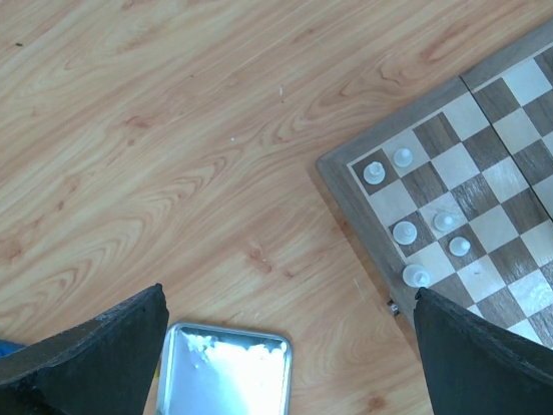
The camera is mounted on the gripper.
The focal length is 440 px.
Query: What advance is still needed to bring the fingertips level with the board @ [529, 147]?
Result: 208mm or so.
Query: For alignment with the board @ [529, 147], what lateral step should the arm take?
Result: For the board @ [529, 147]: 196mm to the right.
